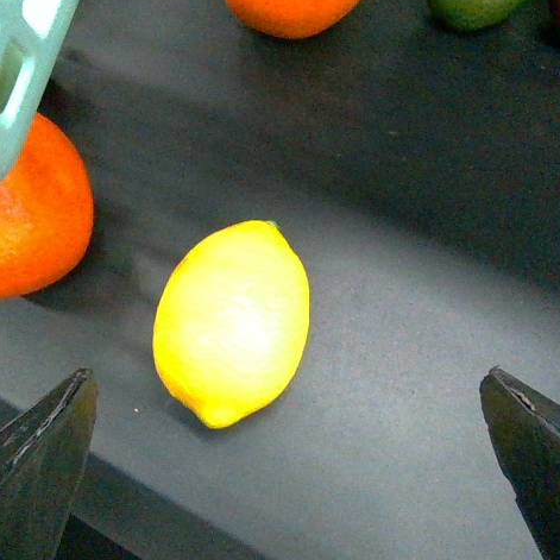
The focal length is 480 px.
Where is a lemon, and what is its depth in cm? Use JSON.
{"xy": [231, 327], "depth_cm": 17.8}
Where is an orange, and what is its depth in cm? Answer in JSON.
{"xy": [4, 241], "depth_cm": 18.5}
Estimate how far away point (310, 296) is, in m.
0.238
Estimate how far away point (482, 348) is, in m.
0.224
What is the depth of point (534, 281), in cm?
23.4
